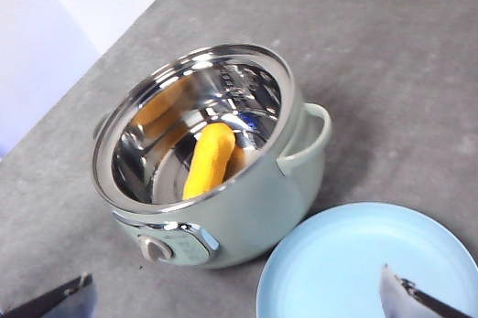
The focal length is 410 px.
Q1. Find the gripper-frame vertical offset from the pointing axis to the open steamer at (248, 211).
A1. down by 0.075 metres

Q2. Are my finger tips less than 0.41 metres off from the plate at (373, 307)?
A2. yes

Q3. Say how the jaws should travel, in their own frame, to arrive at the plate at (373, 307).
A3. right by 0.123 metres / down by 0.156 metres / forward by 0.209 metres

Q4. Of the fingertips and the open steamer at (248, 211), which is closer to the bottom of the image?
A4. the fingertips

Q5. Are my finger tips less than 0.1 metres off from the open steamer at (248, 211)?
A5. no

